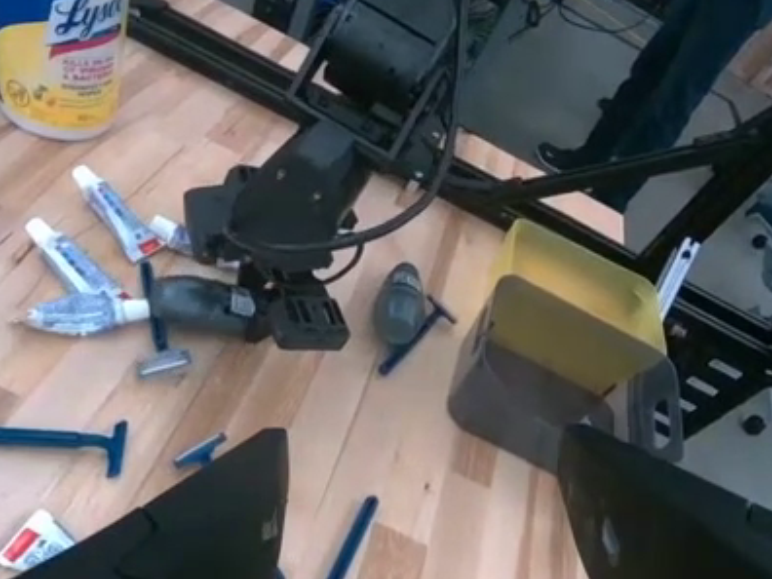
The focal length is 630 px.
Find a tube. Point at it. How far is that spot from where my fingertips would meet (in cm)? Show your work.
Where the fingertips would meet: at (433, 442), depth ≈ 11.0 cm
Tube: at (139, 240), depth ≈ 55.3 cm
Forward = object depth - fingertip depth = 55.3 - 11.0 = 44.3 cm
Right of the fingertips ≈ -21.6 cm
Down from the fingertips ≈ -9.9 cm
Distance = √(forward² + right² + down²) = √(44.3² + (-21.6)² + (-9.9)²) = 50.3 cm
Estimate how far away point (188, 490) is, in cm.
7.9
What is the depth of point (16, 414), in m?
0.431
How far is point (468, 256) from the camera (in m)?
0.738
